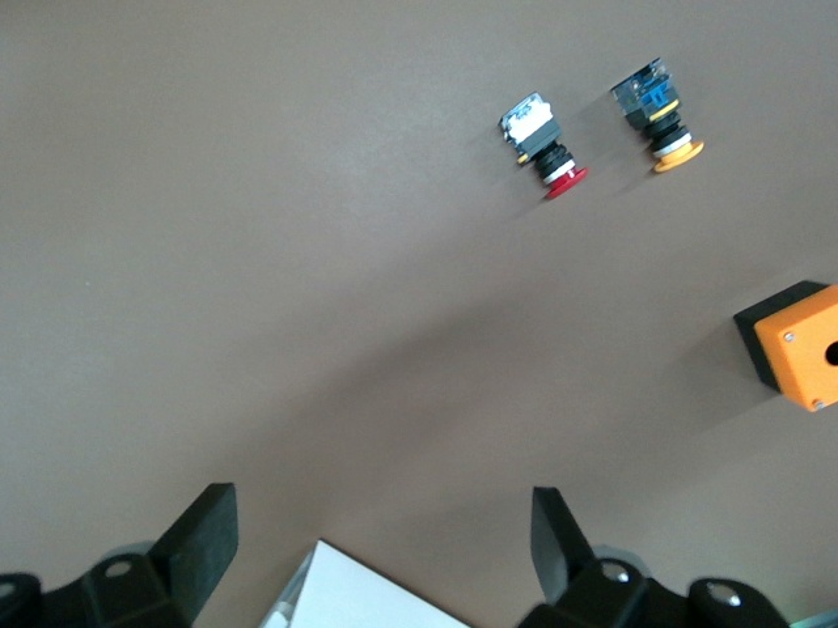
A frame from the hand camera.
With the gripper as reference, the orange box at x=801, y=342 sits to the right.
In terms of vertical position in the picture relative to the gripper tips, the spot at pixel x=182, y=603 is further down.
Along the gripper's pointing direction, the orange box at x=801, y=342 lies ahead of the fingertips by 23.6 cm.
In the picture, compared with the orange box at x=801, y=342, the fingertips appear lower.
